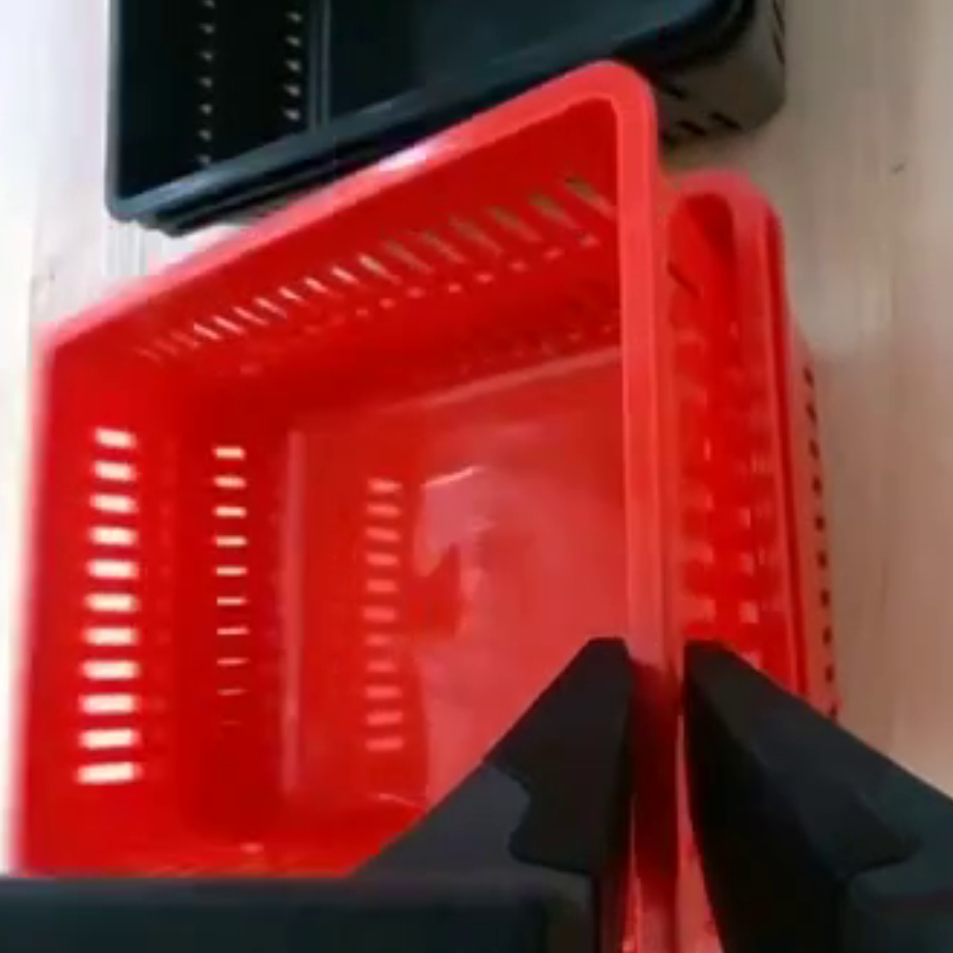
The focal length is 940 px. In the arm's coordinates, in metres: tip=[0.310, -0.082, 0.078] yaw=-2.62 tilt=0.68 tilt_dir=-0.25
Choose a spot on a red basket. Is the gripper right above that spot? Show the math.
Red basket: at (412, 433)
Spot straight below the gripper: (860, 662)
Error right in the picture: about -0.084 m
Error up in the picture: about 0.050 m
Picture right, in the arm's axes = (cos(yaw), sin(yaw)) = (cos(-2.62), sin(-2.62)) = (-0.867, -0.498)
Picture up, in the arm's axes = (-sin(yaw), cos(yaw)) = (0.498, -0.867)
Move = error right * picture right + error up * picture up = -0.084 * (-0.867, -0.498) + 0.050 * (0.498, -0.867) = (0.098, -0.002) m
Target = tip + move = (0.310, -0.082) + (0.098, -0.002) = (0.408, -0.084) m
Distance to move = sqrt(0.098^2 + (-0.002)^2) = 0.098 m
Lined up (within 0.02 m)? 0.098 >= 0.02, so no
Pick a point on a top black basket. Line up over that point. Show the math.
Top black basket: at (279, 88)
Spot straight below the gripper: (860, 662)
Error right in the picture: about -0.141 m
Error up in the picture: about 0.152 m
Picture right, in the arm's axes = (cos(yaw), sin(yaw)) = (cos(-2.62), sin(-2.62)) = (-0.867, -0.498)
Picture up, in the arm's axes = (-sin(yaw), cos(yaw)) = (0.498, -0.867)
Move = error right * picture right + error up * picture up = -0.141 * (-0.867, -0.498) + 0.152 * (0.498, -0.867) = (0.198, -0.062) m
Target = tip + move = (0.310, -0.082) + (0.198, -0.062) = (0.508, -0.144) m
Distance to move = sqrt(0.198^2 + (-0.062)^2) = 0.207 m
Already lined up (within 0.02 m)? 0.207 >= 0.02, so no
